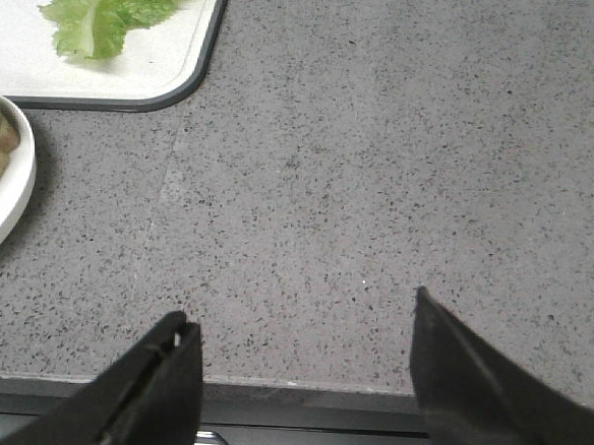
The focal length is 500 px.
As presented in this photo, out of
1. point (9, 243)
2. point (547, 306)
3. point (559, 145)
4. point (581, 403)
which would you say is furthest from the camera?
point (559, 145)

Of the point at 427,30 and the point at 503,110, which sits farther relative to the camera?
the point at 427,30

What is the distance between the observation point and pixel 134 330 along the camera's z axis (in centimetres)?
27.6

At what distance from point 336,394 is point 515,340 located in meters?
0.10

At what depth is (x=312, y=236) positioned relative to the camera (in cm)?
30.3

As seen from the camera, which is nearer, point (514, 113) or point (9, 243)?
point (9, 243)

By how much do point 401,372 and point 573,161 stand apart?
0.597 feet

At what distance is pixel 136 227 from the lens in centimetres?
31.3

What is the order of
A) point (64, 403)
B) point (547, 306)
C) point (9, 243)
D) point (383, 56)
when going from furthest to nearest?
point (383, 56)
point (9, 243)
point (547, 306)
point (64, 403)

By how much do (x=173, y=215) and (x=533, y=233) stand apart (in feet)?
0.71

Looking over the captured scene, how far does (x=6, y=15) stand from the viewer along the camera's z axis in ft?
1.41

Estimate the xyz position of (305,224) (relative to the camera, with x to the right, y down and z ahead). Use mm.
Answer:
(5, 1, 307)

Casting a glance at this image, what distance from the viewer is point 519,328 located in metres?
0.27

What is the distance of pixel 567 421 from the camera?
0.07 metres

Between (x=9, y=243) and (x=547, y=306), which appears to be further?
(x=9, y=243)

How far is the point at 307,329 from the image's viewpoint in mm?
271

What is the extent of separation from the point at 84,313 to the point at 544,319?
0.819ft

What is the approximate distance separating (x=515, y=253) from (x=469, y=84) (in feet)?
0.46

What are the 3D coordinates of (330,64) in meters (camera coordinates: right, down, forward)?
(0.026, -0.123, 0.386)

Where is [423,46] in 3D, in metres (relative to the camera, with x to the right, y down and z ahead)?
(0.099, -0.138, 0.391)

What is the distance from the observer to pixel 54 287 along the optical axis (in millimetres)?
293

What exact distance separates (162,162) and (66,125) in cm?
8.5

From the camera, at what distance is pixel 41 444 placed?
6.7 cm
